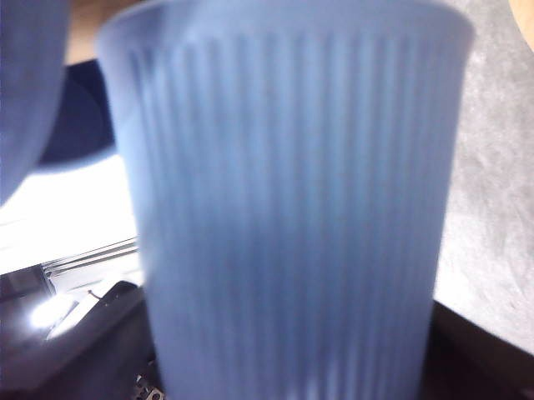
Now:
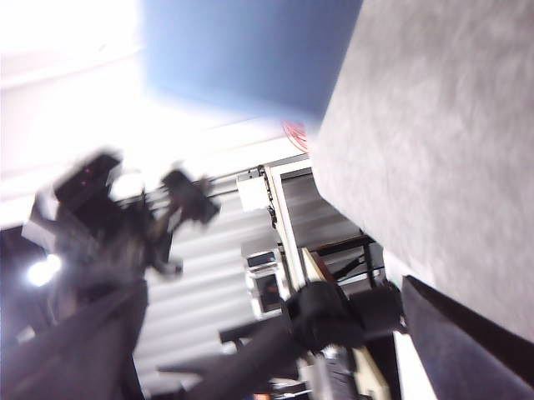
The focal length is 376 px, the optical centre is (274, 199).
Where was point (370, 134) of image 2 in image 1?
hidden
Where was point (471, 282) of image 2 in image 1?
out of view
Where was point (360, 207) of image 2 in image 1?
hidden
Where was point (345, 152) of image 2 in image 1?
hidden
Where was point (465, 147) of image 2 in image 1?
[518, 302]
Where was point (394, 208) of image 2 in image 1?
hidden
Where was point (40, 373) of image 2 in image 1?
on the gripper
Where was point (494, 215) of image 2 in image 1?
out of view
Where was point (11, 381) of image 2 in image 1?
on the gripper
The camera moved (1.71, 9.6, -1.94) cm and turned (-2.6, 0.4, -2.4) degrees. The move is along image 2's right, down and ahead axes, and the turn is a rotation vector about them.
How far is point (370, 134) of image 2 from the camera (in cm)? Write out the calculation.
In image 1: hidden, so can't triangulate
Depth by eye: about 43.5 cm
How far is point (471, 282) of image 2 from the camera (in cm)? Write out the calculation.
In image 1: out of view, so can't triangulate
Depth by eye: about 30.0 cm
